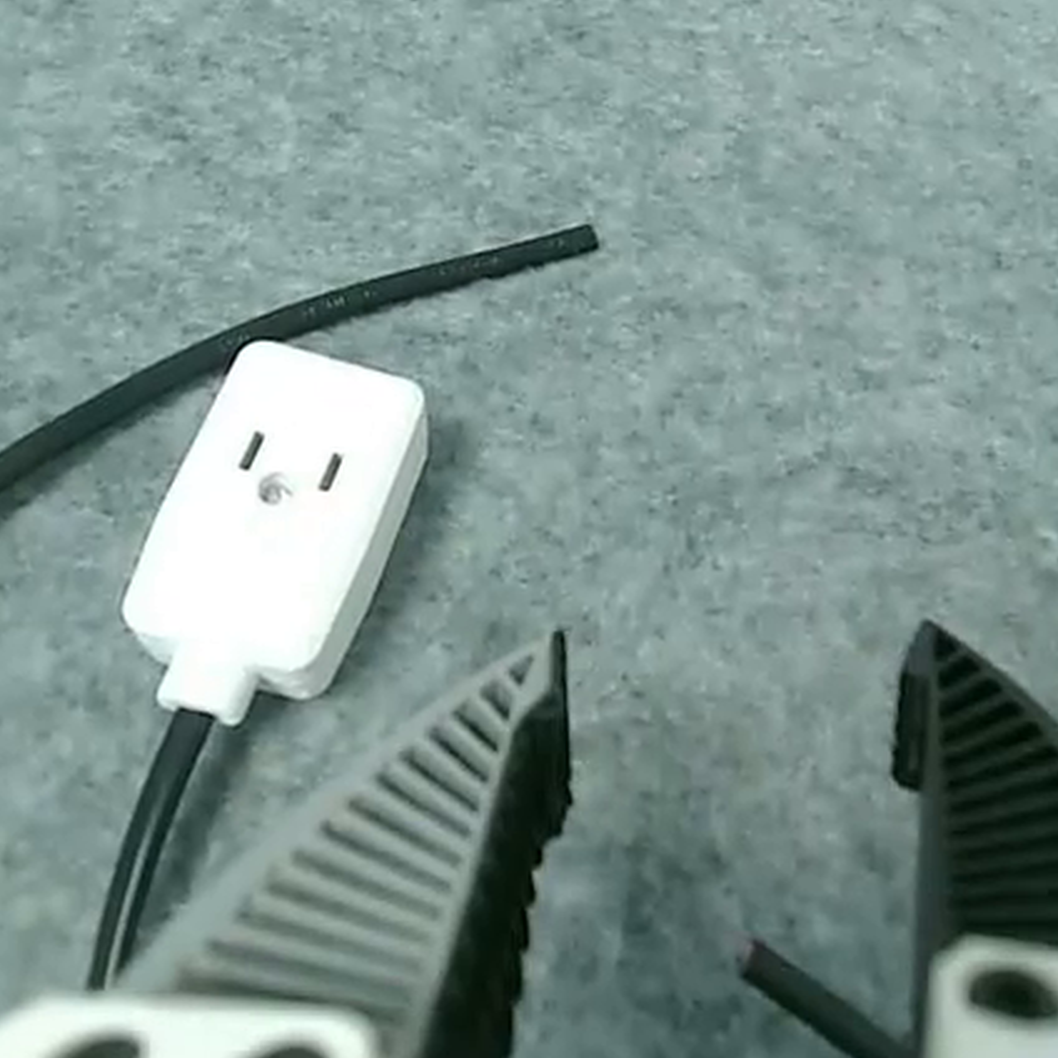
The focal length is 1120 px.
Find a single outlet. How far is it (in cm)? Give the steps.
Pixel: (275, 525)
Edges: (221, 660), (343, 365)
Apparent span = √((343 − 221)² + (660 − 365)²) = 319 px
Physical span ≈ 4.7 cm
Depth = focal length × physical span / apparent span = 1120 × 4.7 / 319 = 16.5 cm
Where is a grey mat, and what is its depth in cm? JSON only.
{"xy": [1016, 248], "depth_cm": 24.0}
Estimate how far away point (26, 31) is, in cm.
22.4
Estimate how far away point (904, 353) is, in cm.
22.0
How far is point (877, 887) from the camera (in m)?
0.167
